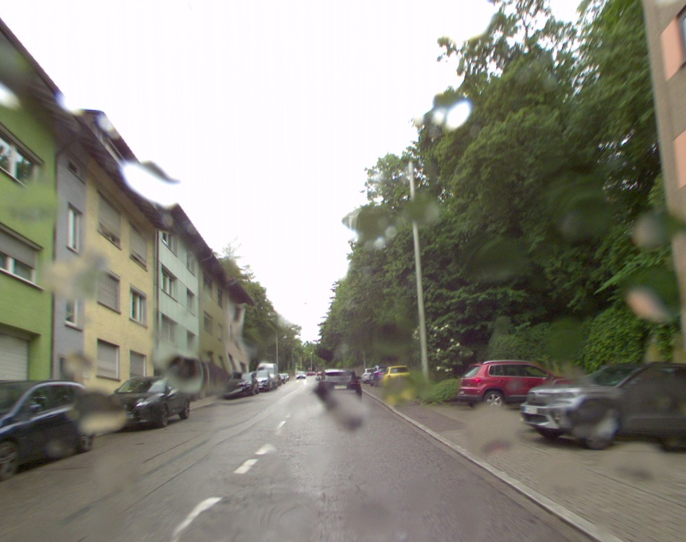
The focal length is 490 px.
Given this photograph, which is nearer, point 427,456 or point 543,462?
point 543,462

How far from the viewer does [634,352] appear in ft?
52.6

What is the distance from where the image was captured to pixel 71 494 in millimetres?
6299

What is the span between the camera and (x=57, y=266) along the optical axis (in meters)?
16.3

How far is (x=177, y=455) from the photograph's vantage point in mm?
8959

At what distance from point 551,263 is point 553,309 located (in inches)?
155

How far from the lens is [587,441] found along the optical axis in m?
7.95

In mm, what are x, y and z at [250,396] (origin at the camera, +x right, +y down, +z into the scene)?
(-6149, 8295, 32201)

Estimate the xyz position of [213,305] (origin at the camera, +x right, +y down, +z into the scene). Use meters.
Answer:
(-9.65, 2.77, 37.49)

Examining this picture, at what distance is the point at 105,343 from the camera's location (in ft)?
63.6

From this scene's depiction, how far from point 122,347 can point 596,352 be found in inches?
739

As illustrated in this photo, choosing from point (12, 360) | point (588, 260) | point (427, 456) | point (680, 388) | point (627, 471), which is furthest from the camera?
point (588, 260)

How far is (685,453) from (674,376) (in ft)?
4.56

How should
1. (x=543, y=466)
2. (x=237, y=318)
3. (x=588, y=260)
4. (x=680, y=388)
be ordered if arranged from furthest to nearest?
1. (x=237, y=318)
2. (x=588, y=260)
3. (x=680, y=388)
4. (x=543, y=466)

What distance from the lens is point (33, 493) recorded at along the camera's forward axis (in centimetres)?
656

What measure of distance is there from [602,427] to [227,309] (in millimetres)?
37005

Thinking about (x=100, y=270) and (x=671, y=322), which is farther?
(x=100, y=270)

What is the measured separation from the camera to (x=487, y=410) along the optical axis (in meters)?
15.5

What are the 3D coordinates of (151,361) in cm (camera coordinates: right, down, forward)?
(-918, 439, 2368)

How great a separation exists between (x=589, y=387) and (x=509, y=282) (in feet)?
45.8

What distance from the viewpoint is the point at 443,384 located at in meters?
19.5

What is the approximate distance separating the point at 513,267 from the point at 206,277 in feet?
76.1

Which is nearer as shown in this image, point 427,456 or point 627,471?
point 627,471
